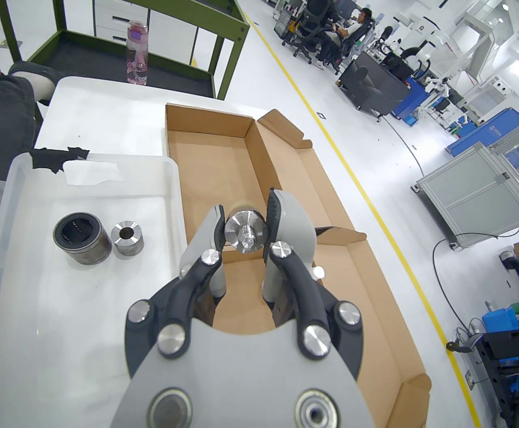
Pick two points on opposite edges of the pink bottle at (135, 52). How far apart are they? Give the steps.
Actual size ≈ 7.8 cm
Endpoints: (126, 52), (148, 52)
Size in the image = 148 - 126 = 22 px
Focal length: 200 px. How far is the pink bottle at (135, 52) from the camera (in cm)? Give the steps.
Depth = focal length · actual size / size in the image = 200 · 7.8 / 22 = 70.9 cm
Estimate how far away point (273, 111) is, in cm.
50.6
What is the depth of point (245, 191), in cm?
45.5
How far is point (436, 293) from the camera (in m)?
1.598
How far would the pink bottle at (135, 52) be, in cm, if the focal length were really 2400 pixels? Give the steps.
Depth = focal length · actual size / size in the image = 2400 · 7.8 / 22 = 850.9 cm
